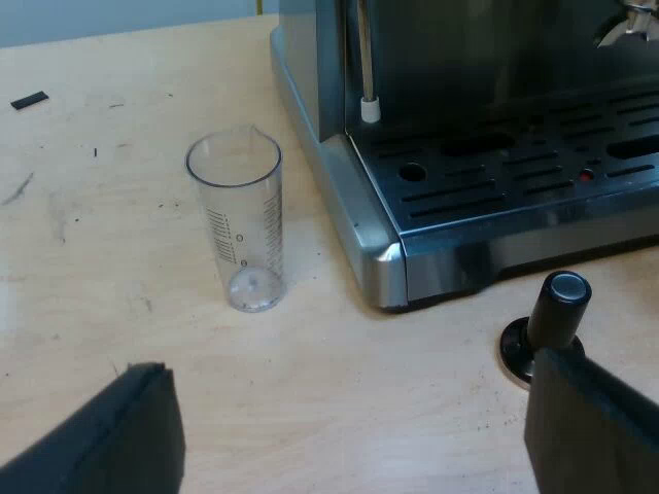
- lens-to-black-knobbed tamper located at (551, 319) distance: 34.0cm
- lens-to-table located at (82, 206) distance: 48.1cm
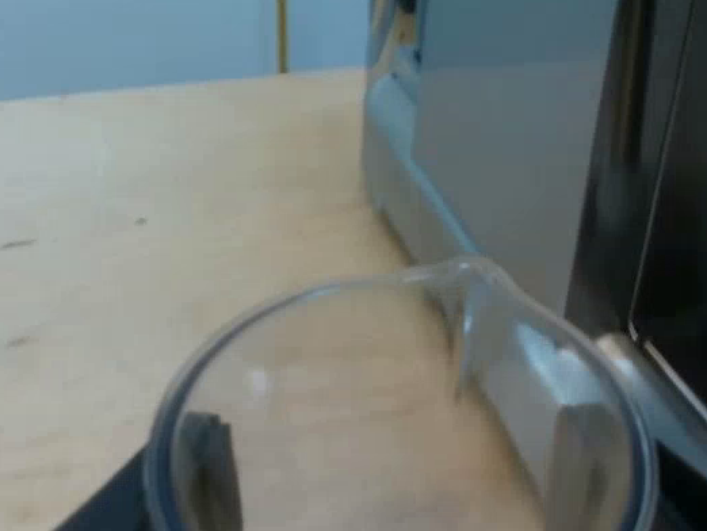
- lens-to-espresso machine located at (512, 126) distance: 22.0cm
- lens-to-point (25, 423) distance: 26.0cm
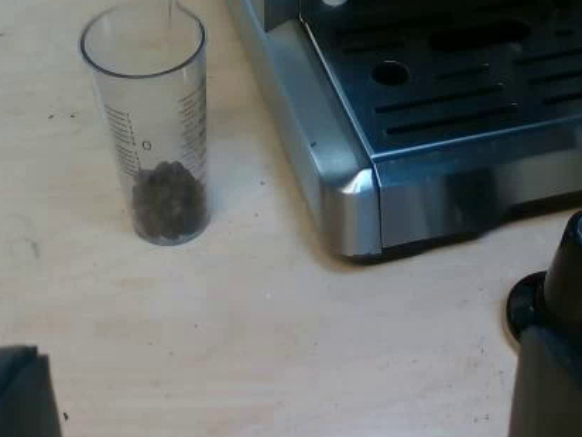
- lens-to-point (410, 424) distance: 36.4cm
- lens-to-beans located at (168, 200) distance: 39.7cm
